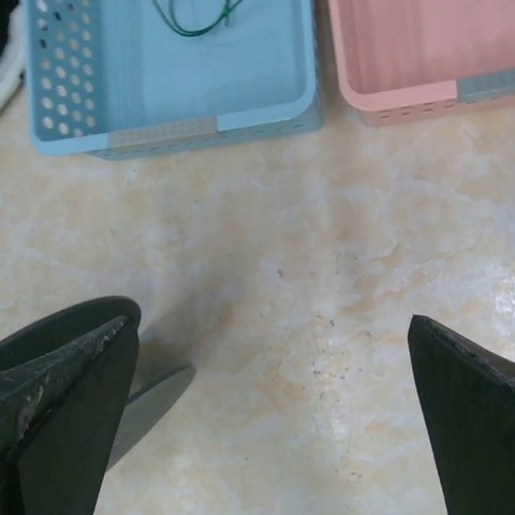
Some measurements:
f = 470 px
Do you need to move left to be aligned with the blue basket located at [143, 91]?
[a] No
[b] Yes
b
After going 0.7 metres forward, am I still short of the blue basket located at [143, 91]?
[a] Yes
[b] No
b
